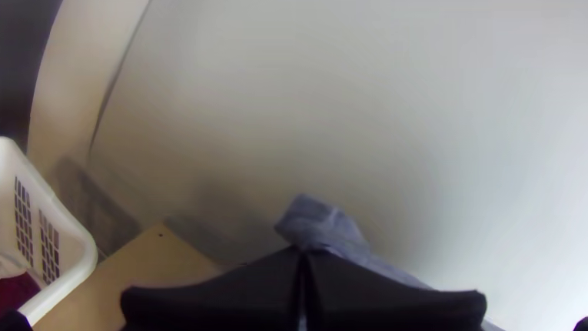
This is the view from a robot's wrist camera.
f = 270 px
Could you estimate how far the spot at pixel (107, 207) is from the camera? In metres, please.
0.603

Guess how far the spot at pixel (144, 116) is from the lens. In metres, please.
0.529

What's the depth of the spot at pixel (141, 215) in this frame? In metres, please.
0.579

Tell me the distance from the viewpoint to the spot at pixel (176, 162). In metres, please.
0.530

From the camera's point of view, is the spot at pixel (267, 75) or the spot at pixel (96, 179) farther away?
spot at pixel (96, 179)

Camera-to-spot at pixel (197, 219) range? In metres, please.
0.546

